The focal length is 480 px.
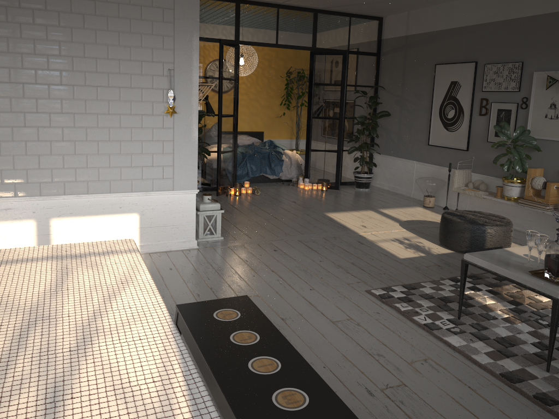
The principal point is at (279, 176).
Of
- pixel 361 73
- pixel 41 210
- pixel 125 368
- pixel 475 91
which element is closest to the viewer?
pixel 125 368

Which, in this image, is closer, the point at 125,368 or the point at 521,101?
the point at 125,368

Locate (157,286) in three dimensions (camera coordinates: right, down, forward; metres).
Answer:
(-0.97, 0.87, 3.85)

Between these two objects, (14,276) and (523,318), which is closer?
(14,276)

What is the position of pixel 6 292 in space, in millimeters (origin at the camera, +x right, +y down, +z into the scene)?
(-988, 421, 1747)

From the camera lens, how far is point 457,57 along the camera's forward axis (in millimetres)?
6953

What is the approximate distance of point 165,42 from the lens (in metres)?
4.40

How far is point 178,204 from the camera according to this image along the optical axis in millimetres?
4719

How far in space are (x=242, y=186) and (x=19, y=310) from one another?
651 cm

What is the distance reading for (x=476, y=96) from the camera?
666 centimetres

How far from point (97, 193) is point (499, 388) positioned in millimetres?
3485

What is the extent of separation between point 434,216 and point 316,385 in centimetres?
518

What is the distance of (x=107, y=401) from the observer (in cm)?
116

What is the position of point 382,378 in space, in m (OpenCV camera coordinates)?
(0.58, 1.13, 2.69)

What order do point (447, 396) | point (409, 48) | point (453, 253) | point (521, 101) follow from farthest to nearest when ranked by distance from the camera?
1. point (409, 48)
2. point (521, 101)
3. point (453, 253)
4. point (447, 396)

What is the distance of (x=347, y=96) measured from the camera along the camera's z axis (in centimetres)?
850

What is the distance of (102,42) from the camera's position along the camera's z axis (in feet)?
13.7

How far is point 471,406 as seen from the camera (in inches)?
97.3

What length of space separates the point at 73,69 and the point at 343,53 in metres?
4.81

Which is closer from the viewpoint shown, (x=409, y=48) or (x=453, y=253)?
(x=453, y=253)

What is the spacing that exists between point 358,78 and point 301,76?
190 cm

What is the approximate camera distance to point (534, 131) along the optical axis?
19.1ft

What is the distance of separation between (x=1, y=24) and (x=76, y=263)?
275 cm
